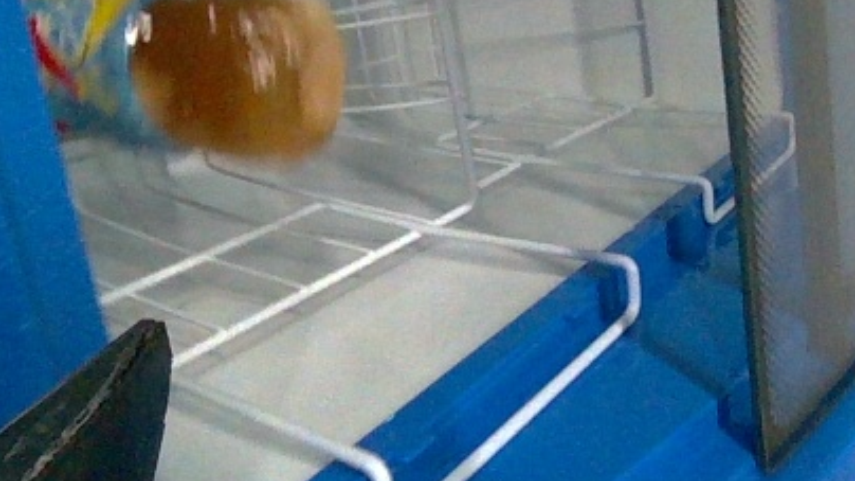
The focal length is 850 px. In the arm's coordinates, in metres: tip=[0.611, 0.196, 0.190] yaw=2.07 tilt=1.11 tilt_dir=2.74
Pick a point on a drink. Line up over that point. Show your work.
Drink: pixel (195, 68)
Where the gripper would land: (36, 300)
Error right in the picture ≈ 0.116 m
Error up in the picture ≈ 0.068 m
Picture right, in the arm's axes = (cos(yaw), sin(yaw)) = (cos(2.07), sin(2.07)) = (-0.479, 0.878)
Picture up, in the arm's axes = (-sin(yaw), cos(yaw)) = (-0.878, -0.479)
Move = error right × picture right + error up × picture up = 0.116 × (-0.479, 0.878) + 0.068 × (-0.878, -0.479) = (-0.115, 0.069) m
New position = tip + move = (0.611, 0.196) + (-0.115, 0.069) = (0.496, 0.265) m
Distance to move = √((-0.115)² + 0.069²) = 0.134 m
Already lined up (within 0.02 m)? 0.134 ≥ 0.02, so no
